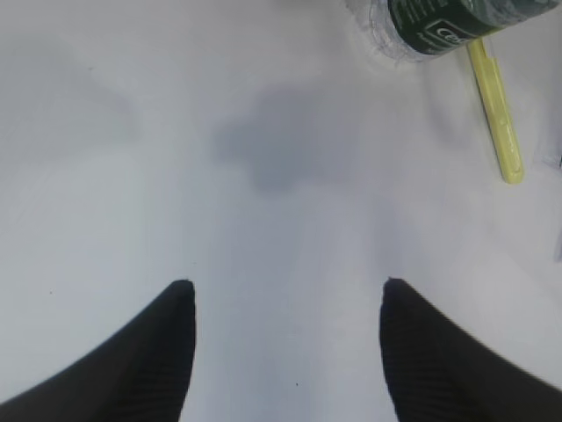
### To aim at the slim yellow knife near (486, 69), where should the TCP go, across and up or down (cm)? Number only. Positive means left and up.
(-13.4, +4.7)

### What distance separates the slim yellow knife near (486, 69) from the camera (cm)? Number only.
29.1

